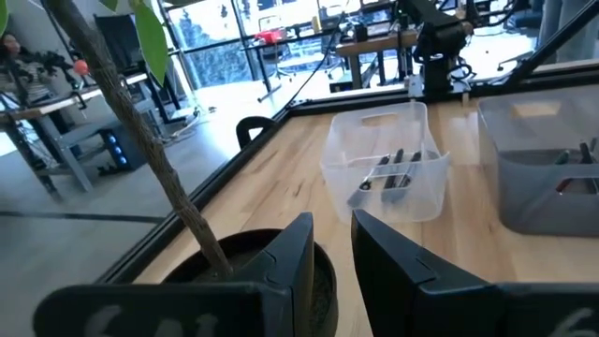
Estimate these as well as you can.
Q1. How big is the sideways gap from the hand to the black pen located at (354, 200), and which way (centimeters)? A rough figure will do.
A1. right: 5

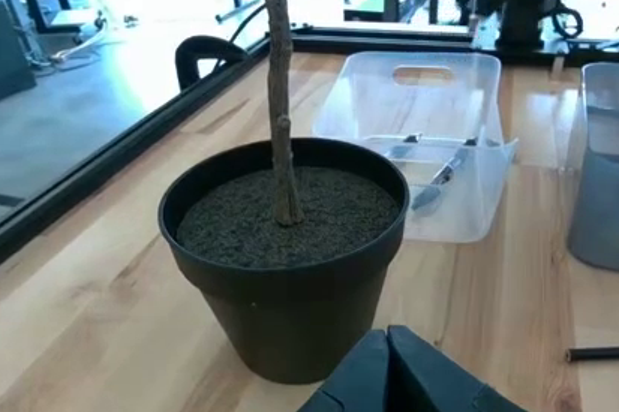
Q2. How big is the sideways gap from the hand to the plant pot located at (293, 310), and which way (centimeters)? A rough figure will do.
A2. left: 3

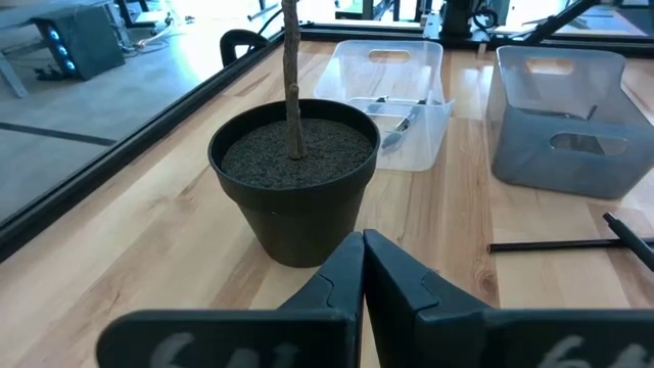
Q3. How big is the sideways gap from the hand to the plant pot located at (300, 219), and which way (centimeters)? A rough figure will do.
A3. left: 3

